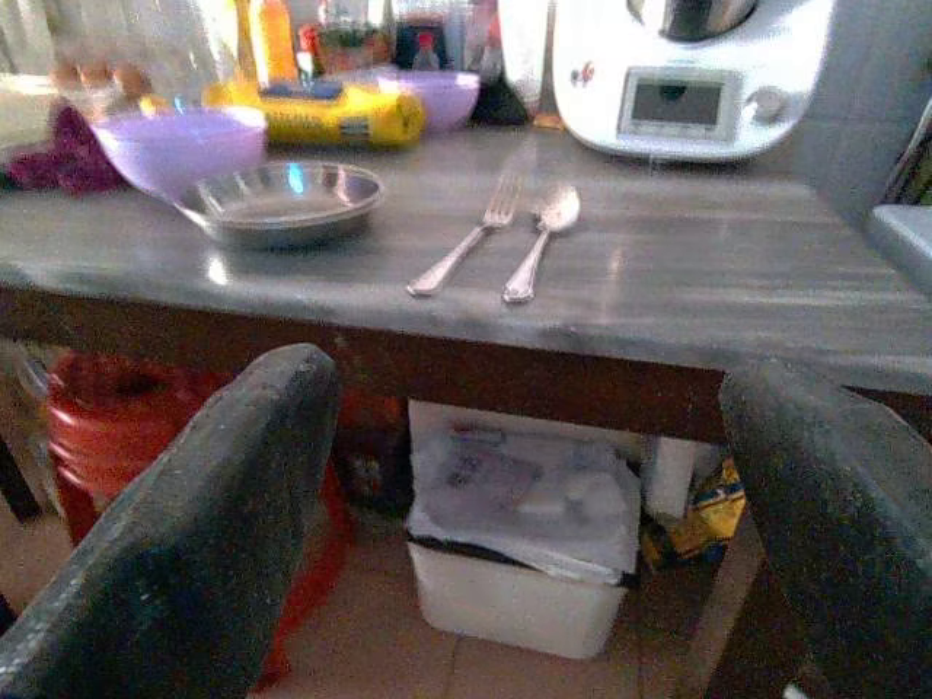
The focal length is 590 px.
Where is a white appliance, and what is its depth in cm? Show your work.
Position in the image: (638, 93)
Opposite edges: (554, 80), (816, 80)
Span in the image = 816 − 554 = 262 px
Physical span ≈ 27.0 cm
Distance from the camera = focal length × physical span ÷ span in the image = 590 × 27.0 ÷ 262 = 60.8 cm
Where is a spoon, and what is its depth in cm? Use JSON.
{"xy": [558, 214], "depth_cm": 47.1}
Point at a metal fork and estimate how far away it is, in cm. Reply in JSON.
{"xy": [500, 211], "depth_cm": 50.0}
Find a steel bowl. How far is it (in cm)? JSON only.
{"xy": [306, 203], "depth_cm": 50.8}
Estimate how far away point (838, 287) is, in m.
0.390
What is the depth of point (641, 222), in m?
0.493
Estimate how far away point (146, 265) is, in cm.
41.6
